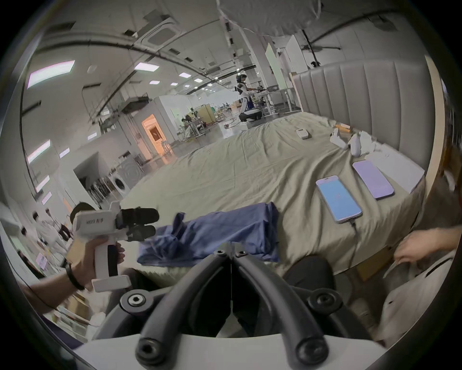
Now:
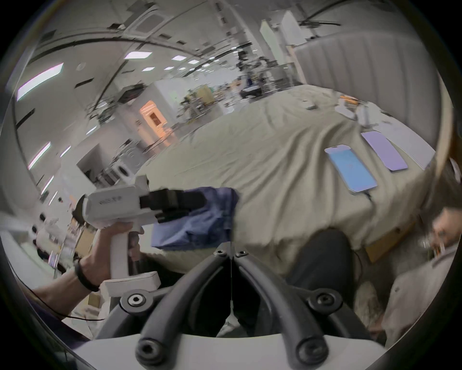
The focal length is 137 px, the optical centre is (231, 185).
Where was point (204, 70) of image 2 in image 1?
[207, 90]
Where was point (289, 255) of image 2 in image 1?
hidden
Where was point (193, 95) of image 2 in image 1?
[194, 114]
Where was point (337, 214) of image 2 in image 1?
[321, 242]
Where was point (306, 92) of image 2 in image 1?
[303, 121]
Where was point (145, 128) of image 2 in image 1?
[145, 142]
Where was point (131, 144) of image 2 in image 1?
[130, 157]
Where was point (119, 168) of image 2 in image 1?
[115, 179]
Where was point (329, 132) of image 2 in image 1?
[321, 163]
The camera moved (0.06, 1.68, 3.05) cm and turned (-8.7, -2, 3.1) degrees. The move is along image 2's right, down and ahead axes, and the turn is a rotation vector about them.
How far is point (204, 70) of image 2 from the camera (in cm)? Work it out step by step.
Match in image 1: (207, 90)
Lens distortion: too large to triangulate
Depth by eye ≈ 532.8 cm
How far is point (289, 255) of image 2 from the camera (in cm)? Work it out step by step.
Match in image 1: hidden, so can't triangulate
Depth by eye ≈ 20.9 cm
